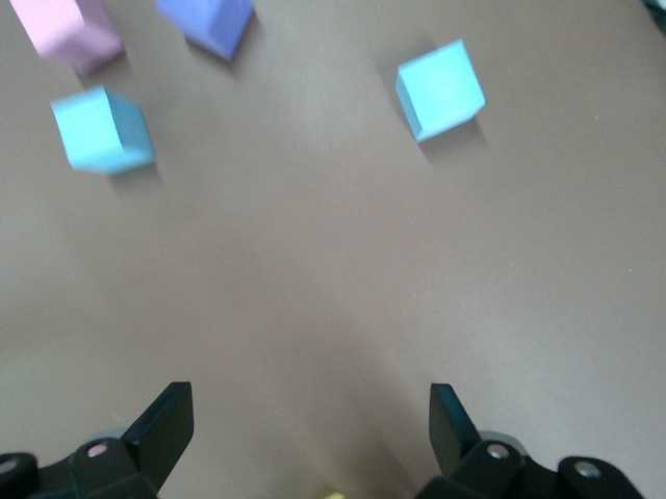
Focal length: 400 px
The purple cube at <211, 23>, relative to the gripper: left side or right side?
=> left
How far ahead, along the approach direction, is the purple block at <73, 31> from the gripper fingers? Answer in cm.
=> 25.5 cm
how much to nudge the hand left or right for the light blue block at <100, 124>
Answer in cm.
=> 22.5 cm to the left
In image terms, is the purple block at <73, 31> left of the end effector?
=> yes
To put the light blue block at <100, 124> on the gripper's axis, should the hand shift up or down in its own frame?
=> up
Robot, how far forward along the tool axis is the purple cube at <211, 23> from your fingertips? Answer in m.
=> 0.239 m
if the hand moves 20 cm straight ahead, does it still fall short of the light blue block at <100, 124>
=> yes
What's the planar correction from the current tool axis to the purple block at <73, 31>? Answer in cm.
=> 25.0 cm to the left, 26.1 cm up
